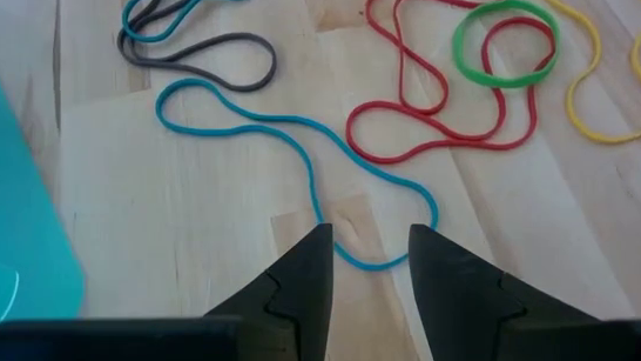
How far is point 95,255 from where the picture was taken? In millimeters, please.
161
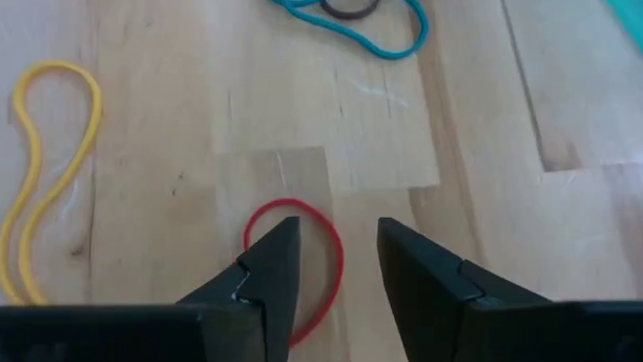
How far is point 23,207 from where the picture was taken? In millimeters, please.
122
